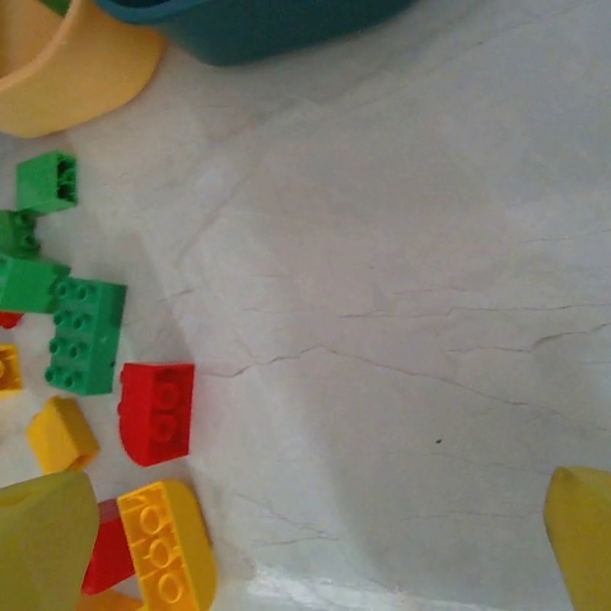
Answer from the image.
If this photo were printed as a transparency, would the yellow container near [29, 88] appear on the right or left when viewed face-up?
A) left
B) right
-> A
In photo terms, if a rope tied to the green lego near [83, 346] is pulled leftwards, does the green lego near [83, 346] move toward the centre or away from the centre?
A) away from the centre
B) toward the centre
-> A
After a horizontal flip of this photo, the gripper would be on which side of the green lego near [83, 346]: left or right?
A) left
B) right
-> A
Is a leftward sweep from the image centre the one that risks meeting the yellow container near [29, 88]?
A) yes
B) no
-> A
